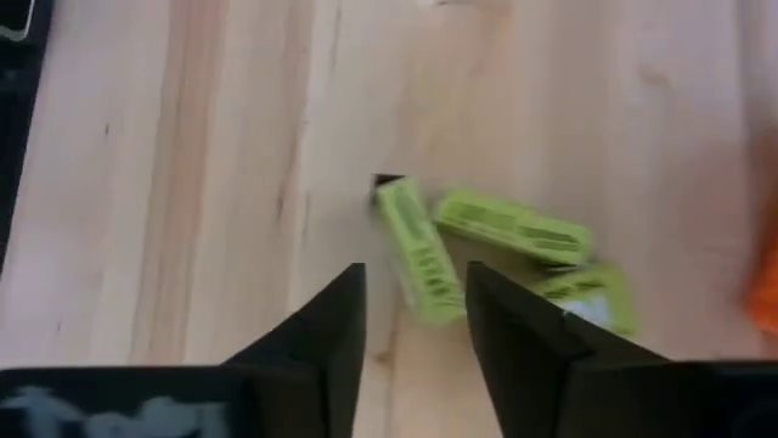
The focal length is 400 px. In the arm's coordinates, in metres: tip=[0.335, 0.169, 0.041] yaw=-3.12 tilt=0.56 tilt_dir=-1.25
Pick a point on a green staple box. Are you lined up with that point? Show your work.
Green staple box: at (433, 291)
Where the gripper would land: (433, 286)
Gap right in the picture ≈ 0.000 m
Gap up in the picture ≈ -0.002 m
Picture right, in the arm's axes = (cos(yaw), sin(yaw)) = (cos(-3.12), sin(-3.12)) = (-1.000, -0.022)
Picture up, in the arm's axes = (-sin(yaw), cos(yaw)) = (0.022, -1.000)
Move = gap right · picture right + gap up · picture up = 0.000 · (-1.000, -0.022) + (-0.002) · (0.022, -1.000) = (0.000, 0.002) m
New position = tip + move = (0.335, 0.169) + (0.000, 0.002) = (0.335, 0.171) m
Length of the move = √(0.000² + 0.002²) = 0.002 m
Lined up (within 0.02 m)? 0.002 < 0.02, so yes
